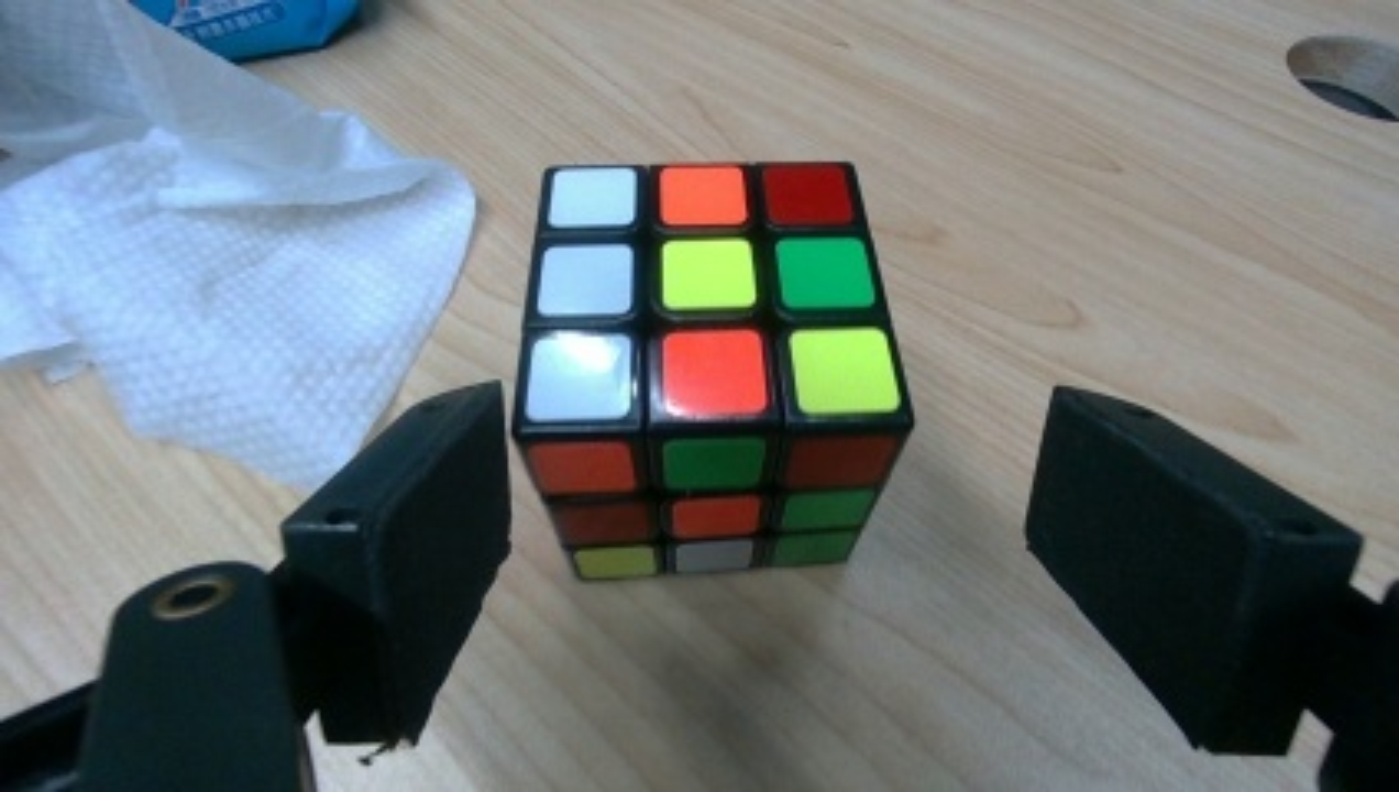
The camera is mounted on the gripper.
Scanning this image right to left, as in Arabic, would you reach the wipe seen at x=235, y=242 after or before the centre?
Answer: after
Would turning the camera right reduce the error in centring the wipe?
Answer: no
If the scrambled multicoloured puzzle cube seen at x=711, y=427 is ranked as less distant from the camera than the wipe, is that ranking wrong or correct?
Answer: correct
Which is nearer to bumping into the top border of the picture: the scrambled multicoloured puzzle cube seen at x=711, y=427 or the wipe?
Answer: the wipe
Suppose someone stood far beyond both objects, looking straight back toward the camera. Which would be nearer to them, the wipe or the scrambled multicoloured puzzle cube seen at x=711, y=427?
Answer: the wipe
